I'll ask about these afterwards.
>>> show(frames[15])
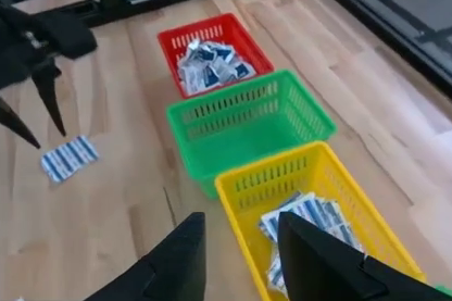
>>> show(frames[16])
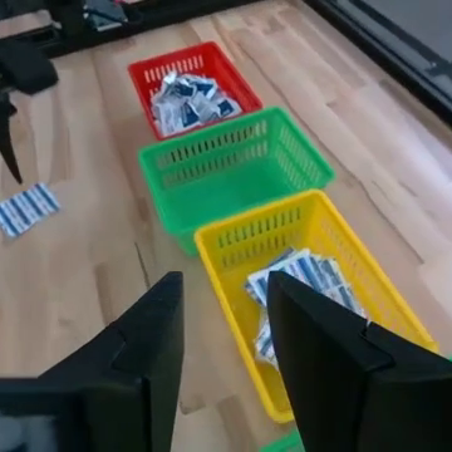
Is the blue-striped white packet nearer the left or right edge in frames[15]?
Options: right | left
left
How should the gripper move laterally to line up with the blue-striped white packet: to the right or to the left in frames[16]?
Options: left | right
left
